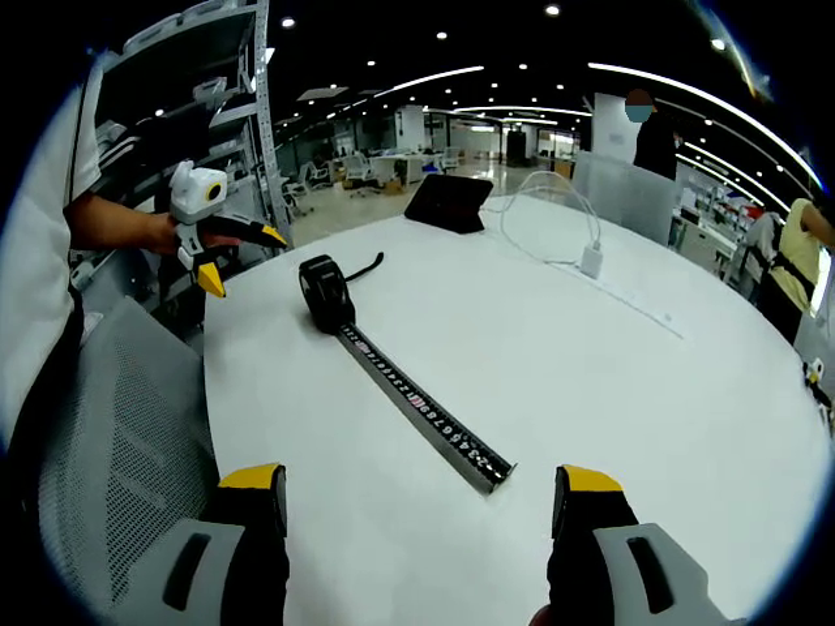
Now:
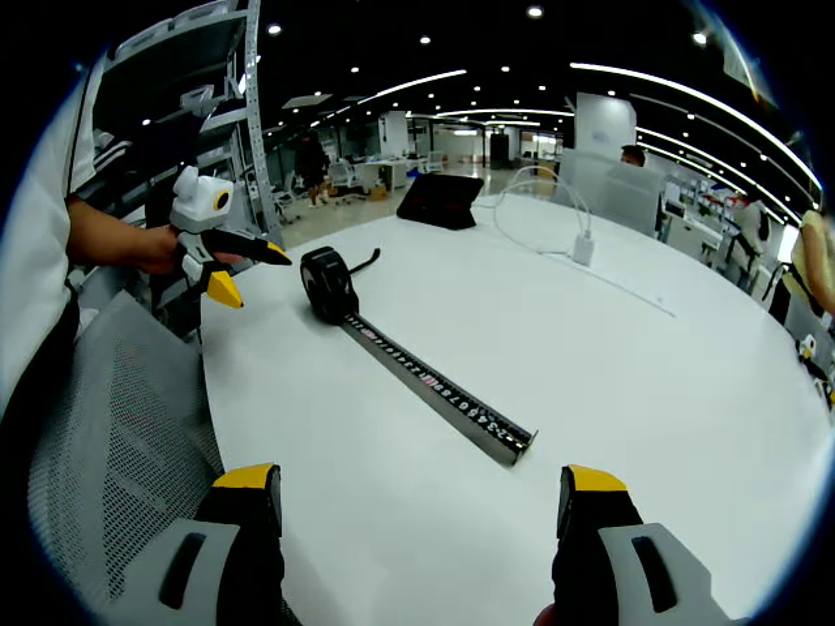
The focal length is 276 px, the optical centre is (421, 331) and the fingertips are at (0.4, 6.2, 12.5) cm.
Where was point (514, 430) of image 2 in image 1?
[495, 459]
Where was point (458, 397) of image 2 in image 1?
[443, 420]
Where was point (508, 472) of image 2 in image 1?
[485, 501]
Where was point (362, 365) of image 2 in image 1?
[354, 377]
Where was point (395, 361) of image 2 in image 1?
[386, 378]
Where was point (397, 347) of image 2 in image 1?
[388, 363]
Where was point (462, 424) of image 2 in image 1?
[444, 449]
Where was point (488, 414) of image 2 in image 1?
[471, 440]
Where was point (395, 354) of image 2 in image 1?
[386, 370]
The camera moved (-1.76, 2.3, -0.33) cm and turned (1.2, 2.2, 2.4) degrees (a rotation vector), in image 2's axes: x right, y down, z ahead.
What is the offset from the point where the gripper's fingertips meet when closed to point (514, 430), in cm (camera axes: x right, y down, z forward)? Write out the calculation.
Same point in image 1: (495, 459)
Lens distortion: too large to triangulate
Depth by eye ≈ 18.7 cm
Right of the camera ≈ 6.8 cm
Down from the camera ≈ 7.3 cm
From the fingertips = (right, down, depth) − fingertips = (6.8, 7.3, 18.7) − (0.4, 6.2, 12.5) = (6.4, 1.1, 6.2) cm
Between the fingers? no
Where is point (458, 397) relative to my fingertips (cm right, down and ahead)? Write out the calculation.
Same point in image 1: (443, 420)
Lens distortion: too large to triangulate
Depth by eye ≈ 22.0 cm
Right of the camera = (x − centre x) × depth ÷ focal length = (458 − 421) × 22.0 ÷ 276 = 2.9 cm
Down from the camera = (y − centre y) × depth ÷ focal length = (397 − 331) × 22.0 ÷ 276 = 5.3 cm
From the fingertips = (right, down, depth) − fingertips = (2.9, 5.3, 22.0) − (0.4, 6.2, 12.5) = (2.5, -0.9, 9.5) cm
Between the fingers? no
